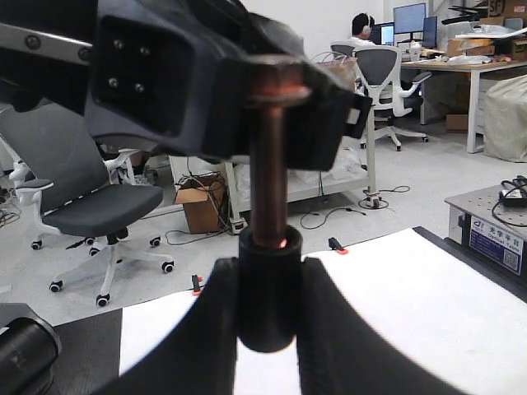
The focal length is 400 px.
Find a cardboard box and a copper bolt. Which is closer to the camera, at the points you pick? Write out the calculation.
Cardboard box: pixel (202, 193), depth ≈ 243.5 cm
Copper bolt: pixel (277, 90), depth ≈ 9.9 cm
Compare the depths: 9.9 < 243.5
Answer: copper bolt
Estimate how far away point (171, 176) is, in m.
3.464
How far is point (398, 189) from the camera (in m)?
2.804
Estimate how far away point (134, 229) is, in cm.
269.7
